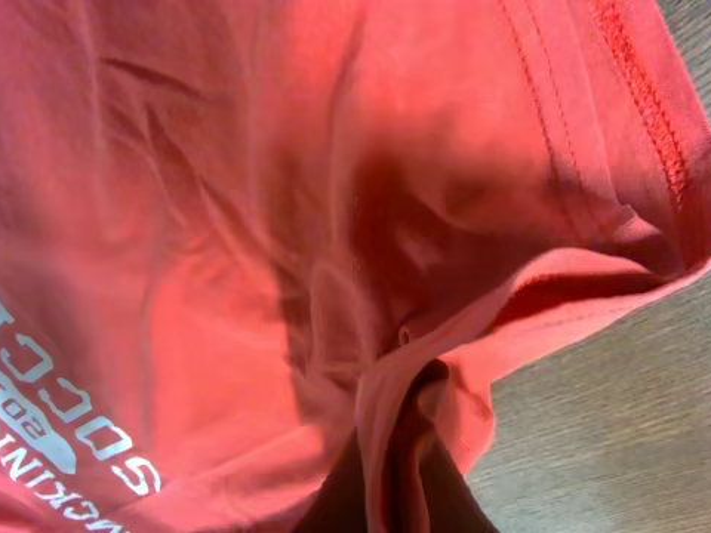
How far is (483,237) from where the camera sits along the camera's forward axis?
0.159 metres

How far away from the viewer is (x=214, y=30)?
0.546ft

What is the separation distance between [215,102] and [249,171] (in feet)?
0.088

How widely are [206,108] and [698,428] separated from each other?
0.214 m

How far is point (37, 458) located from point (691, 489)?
1.442 feet

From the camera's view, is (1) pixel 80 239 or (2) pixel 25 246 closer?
(1) pixel 80 239

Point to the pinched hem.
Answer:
(430,388)

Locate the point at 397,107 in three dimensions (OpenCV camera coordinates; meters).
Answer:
(0.014, -0.051, 0.153)

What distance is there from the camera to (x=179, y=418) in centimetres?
28.6

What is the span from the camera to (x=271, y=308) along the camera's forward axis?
0.719ft

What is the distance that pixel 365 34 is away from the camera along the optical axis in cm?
14.5

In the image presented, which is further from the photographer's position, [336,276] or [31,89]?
[31,89]

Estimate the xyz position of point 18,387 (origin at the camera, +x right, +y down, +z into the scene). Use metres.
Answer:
(-0.231, 0.083, 0.348)

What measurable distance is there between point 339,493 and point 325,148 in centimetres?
12.9

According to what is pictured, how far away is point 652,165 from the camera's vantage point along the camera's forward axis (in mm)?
129

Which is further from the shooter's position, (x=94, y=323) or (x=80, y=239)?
(x=94, y=323)

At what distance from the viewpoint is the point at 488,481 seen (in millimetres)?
215

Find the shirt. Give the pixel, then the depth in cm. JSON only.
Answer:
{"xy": [221, 193], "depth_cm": 19.9}

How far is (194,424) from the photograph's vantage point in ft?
0.926
